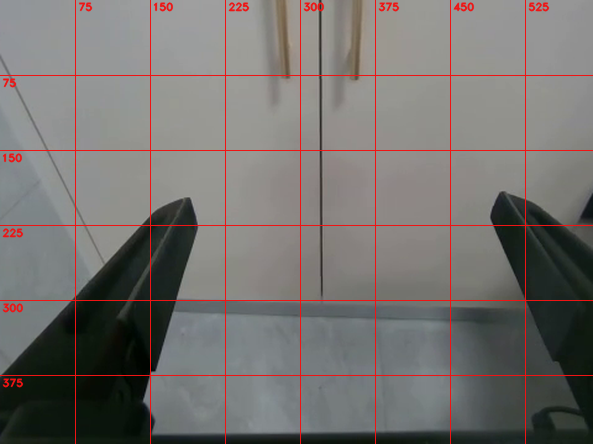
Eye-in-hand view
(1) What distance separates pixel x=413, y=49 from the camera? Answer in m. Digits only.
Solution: 0.471
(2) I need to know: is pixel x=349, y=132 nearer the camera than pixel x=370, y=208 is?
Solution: Yes
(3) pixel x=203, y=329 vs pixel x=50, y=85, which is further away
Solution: pixel x=203, y=329
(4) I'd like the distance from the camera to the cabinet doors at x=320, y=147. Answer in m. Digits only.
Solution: 0.575
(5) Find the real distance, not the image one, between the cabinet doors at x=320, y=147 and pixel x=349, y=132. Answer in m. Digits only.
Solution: 0.049
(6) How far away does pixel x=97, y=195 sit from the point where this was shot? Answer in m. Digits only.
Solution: 0.669
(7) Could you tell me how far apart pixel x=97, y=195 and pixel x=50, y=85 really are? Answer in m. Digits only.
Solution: 0.185
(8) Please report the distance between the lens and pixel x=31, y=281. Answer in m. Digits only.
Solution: 0.644
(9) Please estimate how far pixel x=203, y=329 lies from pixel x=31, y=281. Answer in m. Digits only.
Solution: 0.370
